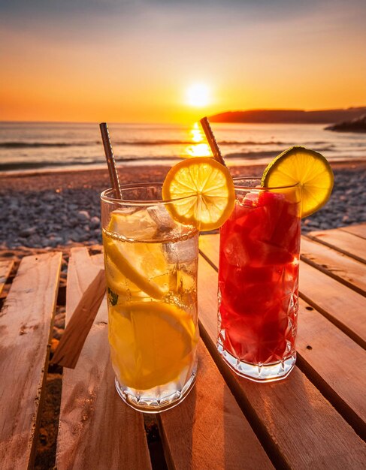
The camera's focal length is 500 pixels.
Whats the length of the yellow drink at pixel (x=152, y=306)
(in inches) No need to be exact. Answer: 6
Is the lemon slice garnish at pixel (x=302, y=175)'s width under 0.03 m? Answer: no
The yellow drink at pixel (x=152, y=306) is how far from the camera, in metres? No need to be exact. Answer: 0.34
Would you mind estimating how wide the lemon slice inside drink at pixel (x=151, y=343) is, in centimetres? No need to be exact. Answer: 6
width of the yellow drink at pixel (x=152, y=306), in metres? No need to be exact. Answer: 0.06
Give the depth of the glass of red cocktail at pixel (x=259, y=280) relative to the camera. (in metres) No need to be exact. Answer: 0.38
